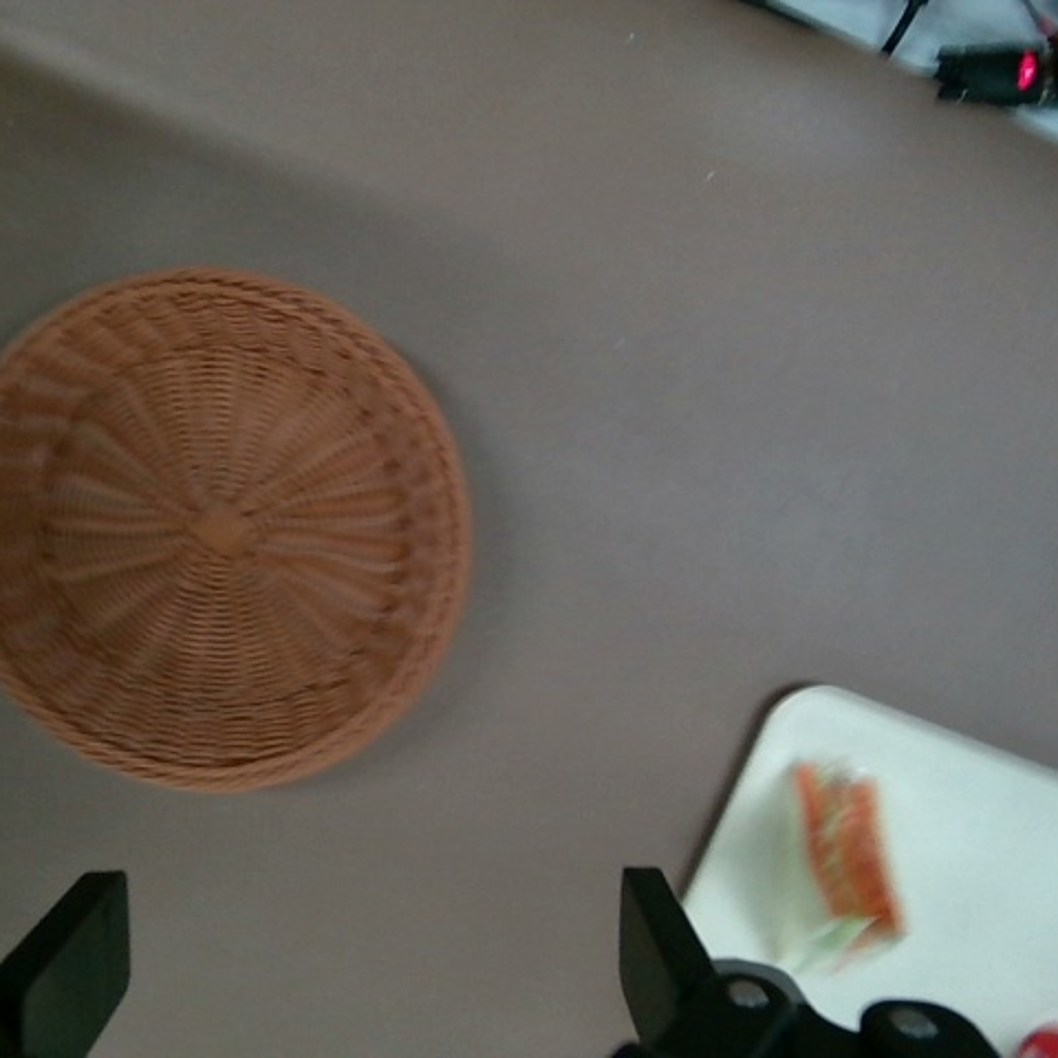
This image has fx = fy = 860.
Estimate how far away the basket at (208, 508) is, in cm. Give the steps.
True size ≈ 28.9 cm
Edges: (207, 270), (207, 790)
Apparent size = 790 − 270 = 520 px
Distance from the camera = focal length × true size ÷ apparent size = 860 × 28.9 ÷ 520 = 47.8 cm
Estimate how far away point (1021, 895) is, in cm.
56.8
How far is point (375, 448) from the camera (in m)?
0.504
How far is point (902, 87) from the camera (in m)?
0.515
